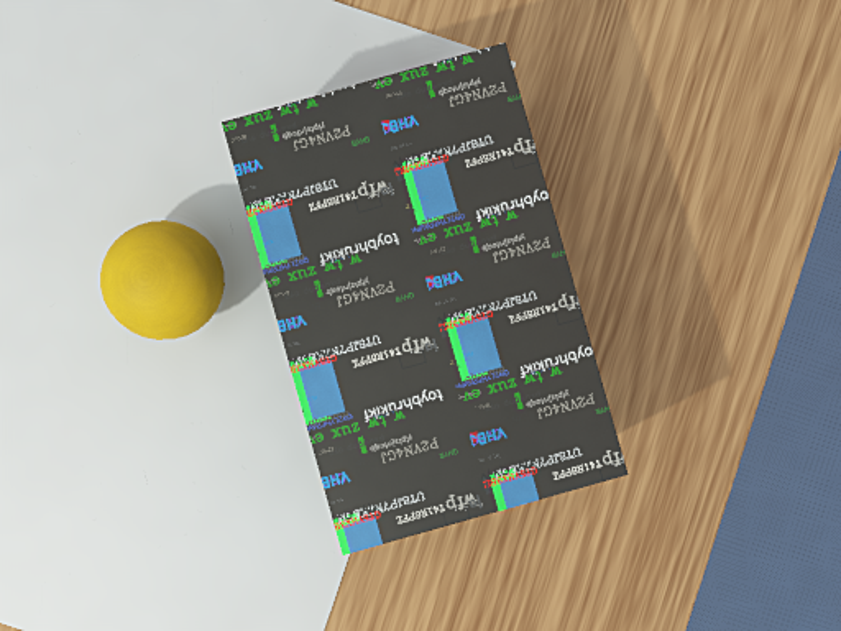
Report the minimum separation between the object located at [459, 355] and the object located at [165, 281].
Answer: About 3 centimetres
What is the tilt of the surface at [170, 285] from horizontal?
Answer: About 23°
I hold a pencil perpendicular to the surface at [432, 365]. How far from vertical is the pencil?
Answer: About 0°
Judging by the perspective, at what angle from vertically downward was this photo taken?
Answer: About 1°
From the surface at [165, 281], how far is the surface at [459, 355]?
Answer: About 18 centimetres
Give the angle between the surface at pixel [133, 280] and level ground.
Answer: About 11°
